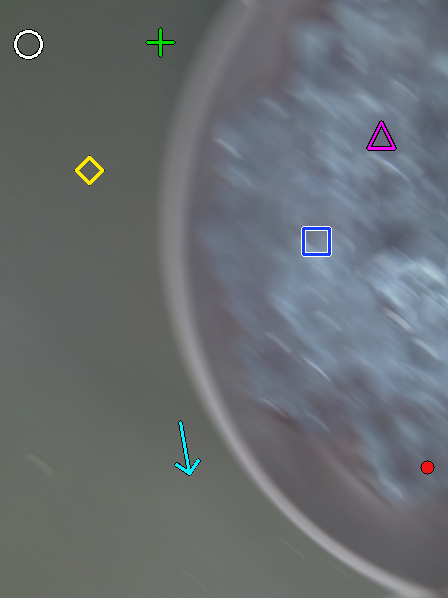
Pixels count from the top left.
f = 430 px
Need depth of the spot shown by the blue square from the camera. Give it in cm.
14.4
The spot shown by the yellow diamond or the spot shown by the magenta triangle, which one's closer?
spot shown by the magenta triangle
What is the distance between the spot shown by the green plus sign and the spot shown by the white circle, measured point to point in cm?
6.4
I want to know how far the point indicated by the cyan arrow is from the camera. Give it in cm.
21.2
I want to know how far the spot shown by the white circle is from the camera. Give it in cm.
21.0
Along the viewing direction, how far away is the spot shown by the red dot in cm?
14.8
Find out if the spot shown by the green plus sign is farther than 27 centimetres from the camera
No
